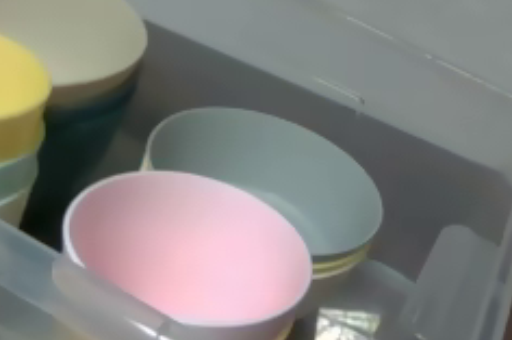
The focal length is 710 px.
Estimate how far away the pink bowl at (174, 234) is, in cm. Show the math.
Actual size ≈ 7.2 cm
Opposite edges: (86, 190), (299, 302)
Size in the image = √((299 - 86)² + (302 - 190)²) = 241 px
Depth = focal length · actual size / size in the image = 710 · 7.2 / 241 = 21.2 cm
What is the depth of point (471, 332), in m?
0.187
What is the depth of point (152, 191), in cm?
22.7
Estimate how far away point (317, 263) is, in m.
0.314
